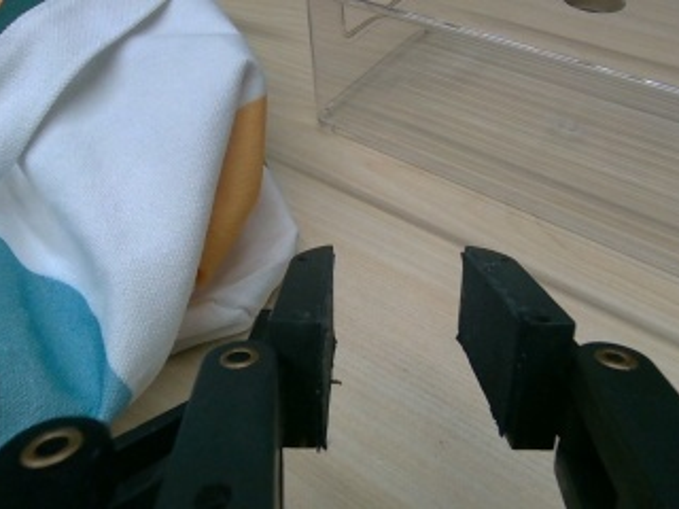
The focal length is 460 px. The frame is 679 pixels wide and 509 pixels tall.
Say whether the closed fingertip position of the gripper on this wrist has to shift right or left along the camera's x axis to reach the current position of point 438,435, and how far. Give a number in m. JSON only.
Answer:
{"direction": "right", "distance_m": 0.021}

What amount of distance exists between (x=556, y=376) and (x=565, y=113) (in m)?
0.249

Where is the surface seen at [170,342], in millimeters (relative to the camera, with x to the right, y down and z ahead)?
(-50, 26, 139)

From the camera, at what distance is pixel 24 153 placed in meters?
0.149

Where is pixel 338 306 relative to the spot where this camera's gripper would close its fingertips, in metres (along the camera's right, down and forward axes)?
(-0.014, 0.015, 0.082)

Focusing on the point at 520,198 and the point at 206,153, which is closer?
the point at 206,153

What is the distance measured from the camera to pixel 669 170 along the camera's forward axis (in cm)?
23.9

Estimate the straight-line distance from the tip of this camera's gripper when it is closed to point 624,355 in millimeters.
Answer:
54

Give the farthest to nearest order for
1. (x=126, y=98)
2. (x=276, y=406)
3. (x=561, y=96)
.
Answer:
(x=561, y=96)
(x=126, y=98)
(x=276, y=406)

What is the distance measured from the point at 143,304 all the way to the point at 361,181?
0.137m

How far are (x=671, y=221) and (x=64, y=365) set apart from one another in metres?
0.259

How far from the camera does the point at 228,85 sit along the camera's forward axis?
0.163 metres

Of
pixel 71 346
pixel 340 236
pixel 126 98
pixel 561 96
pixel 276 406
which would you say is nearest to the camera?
pixel 276 406

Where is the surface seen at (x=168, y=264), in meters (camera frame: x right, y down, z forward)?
(-0.050, 0.003, 0.138)

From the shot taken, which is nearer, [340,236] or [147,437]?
[147,437]

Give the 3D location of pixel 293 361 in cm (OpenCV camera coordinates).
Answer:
(-0.7, 1.7, 7.4)

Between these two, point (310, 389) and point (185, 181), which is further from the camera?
point (185, 181)

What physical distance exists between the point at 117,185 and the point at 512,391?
5.04 inches

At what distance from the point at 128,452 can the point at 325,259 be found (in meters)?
0.050

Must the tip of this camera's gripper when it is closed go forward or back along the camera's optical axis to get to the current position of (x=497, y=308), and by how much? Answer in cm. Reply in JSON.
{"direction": "back", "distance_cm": 3.3}

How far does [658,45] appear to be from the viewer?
0.321 m

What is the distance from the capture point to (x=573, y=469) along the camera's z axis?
0.222 ft

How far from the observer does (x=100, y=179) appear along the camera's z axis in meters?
0.146

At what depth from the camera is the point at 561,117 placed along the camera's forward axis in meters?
0.270

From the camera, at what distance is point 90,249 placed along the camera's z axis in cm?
13.8

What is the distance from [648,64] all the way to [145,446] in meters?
0.373

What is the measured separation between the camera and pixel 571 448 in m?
0.069
